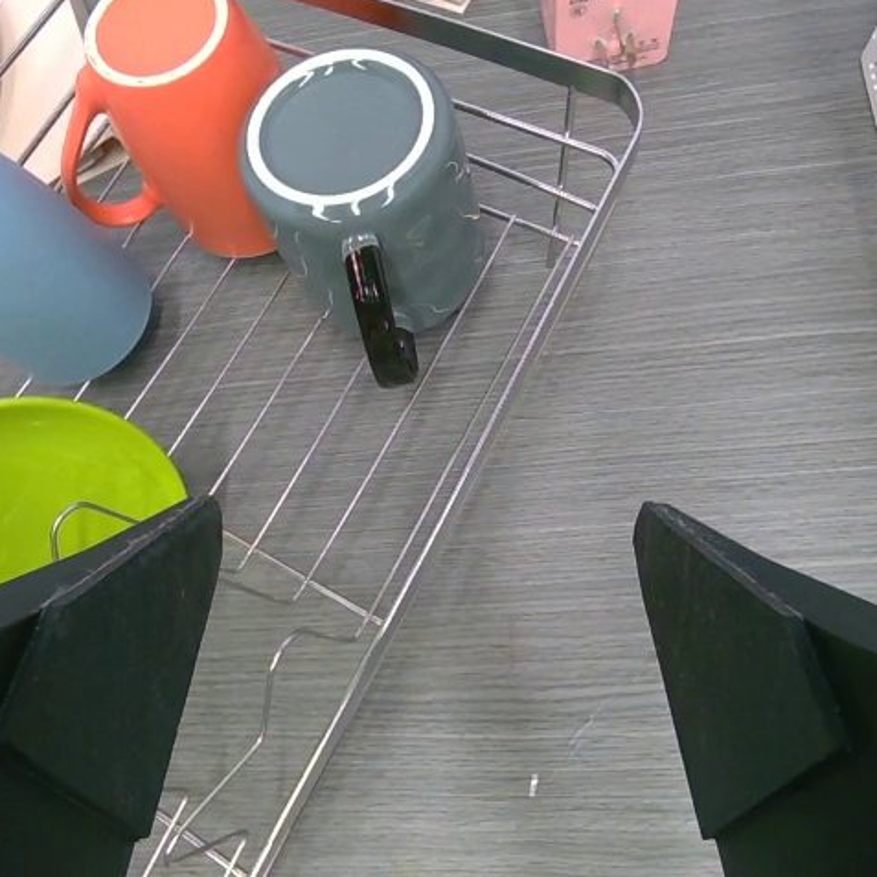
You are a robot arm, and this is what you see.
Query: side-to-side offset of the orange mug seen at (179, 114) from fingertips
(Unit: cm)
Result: For the orange mug seen at (179, 114): 9.7 cm to the left.
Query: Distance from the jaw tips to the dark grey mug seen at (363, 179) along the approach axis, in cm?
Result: 14.9 cm along the approach axis.
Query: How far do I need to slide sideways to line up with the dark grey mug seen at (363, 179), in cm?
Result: 2.5 cm to the left, more or less.
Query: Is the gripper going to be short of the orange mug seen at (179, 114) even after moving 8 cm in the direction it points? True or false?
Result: true
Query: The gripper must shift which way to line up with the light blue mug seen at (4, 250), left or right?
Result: Left.
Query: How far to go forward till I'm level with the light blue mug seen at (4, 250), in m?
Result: 0.144 m ahead.
